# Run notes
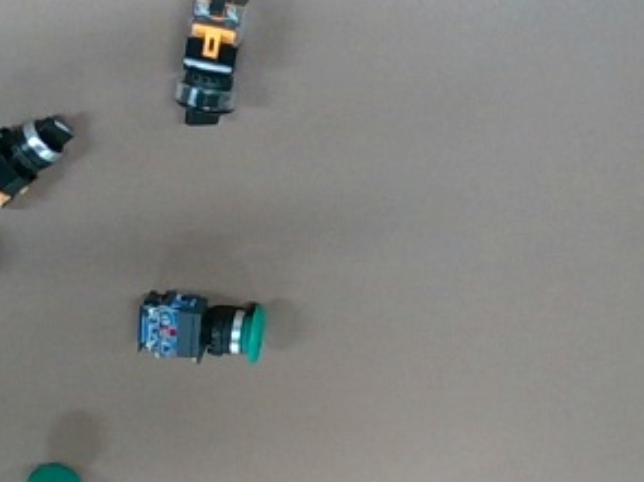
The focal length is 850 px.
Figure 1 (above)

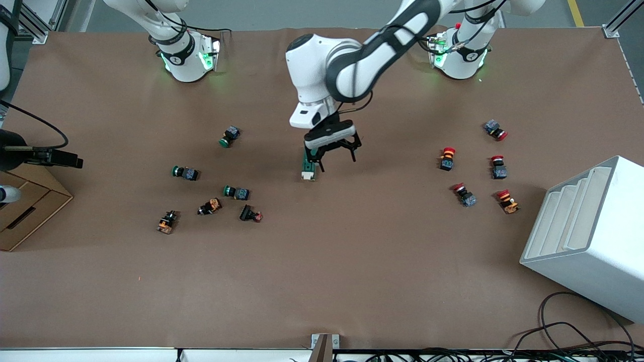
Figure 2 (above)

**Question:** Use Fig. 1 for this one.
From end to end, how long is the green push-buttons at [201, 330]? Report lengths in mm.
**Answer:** about 82 mm

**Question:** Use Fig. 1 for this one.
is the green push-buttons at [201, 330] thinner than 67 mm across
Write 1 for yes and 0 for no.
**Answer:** 1

